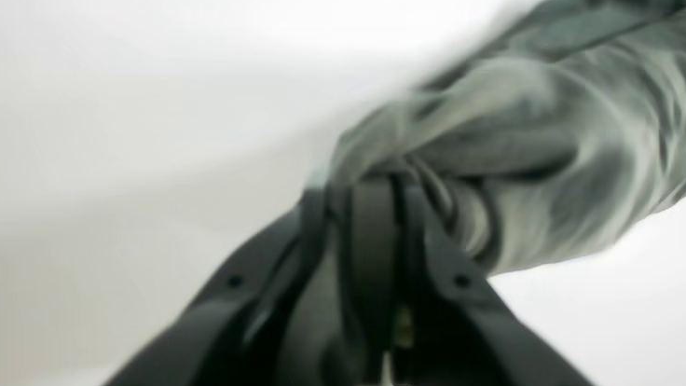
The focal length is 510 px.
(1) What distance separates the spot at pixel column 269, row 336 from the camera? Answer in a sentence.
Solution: It's roughly 8.3 centimeters from the lens.
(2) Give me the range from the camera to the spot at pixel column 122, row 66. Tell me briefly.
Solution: Looks like 22.7 centimeters.
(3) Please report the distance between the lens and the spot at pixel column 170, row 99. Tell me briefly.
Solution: Roughly 23.0 centimeters from the viewpoint.
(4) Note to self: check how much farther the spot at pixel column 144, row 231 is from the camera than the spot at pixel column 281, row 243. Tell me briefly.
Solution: 11.3 centimeters behind.
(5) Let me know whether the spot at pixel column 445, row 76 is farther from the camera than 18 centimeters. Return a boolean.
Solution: True
